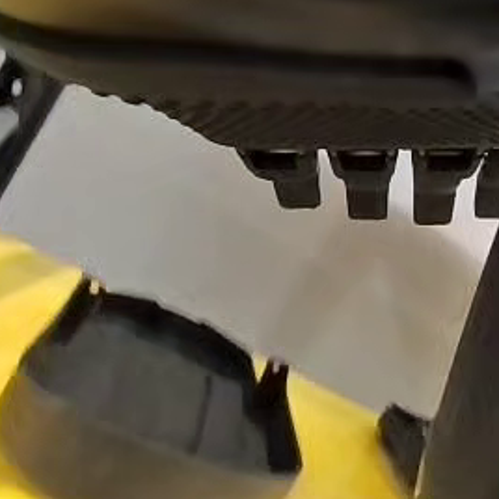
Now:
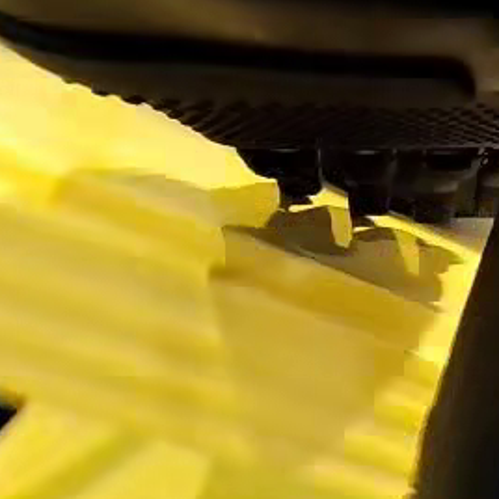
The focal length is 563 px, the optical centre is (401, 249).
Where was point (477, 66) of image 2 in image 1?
on the gripper
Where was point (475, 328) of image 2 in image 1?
on the gripper
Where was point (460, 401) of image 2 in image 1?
on the gripper
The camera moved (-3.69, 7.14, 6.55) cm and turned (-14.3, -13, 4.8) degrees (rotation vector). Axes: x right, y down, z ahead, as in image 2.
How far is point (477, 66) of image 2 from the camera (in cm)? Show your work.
Match in image 1: it moves with the camera, so can't triangulate
Depth ~ 6.1 cm
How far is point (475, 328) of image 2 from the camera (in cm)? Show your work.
Match in image 1: it moves with the camera, so can't triangulate
Depth ~ 8.2 cm
